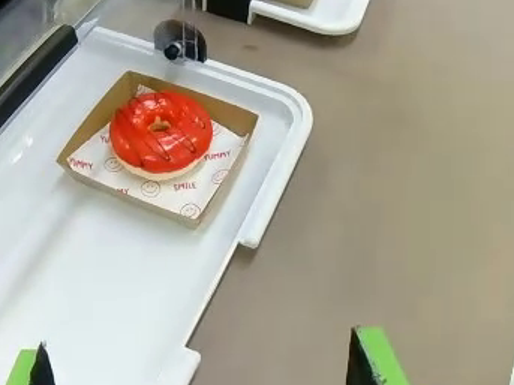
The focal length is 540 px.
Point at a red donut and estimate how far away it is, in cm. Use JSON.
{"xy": [161, 135], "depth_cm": 47.5}
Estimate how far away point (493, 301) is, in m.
0.43
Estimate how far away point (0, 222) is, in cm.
46.9
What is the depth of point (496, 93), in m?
0.57
